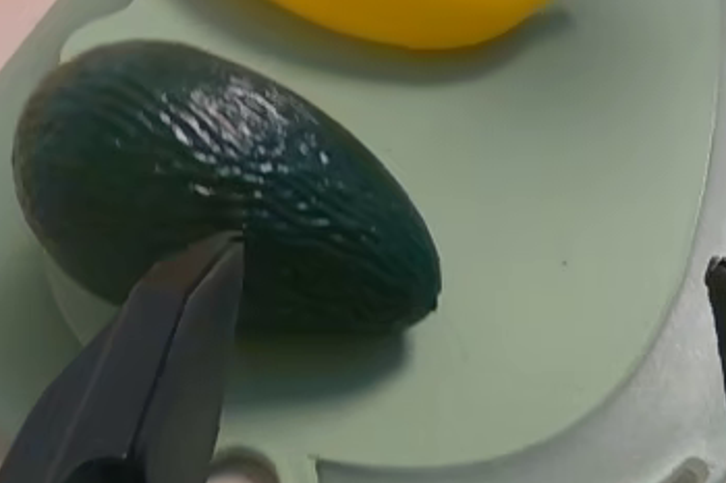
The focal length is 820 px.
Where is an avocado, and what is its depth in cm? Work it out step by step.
Location: (233, 185)
Edge pixels: (12, 144), (430, 234)
Apparent size = sqrt((430 - 12)^2 + (234 - 144)^2) = 428 px
True size: about 8.7 cm
Distance = focal length * true size / apparent size = 820 * 8.7 / 428 = 16.7 cm
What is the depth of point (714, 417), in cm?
18.6
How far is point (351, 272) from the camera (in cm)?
16.1
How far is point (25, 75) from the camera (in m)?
0.242
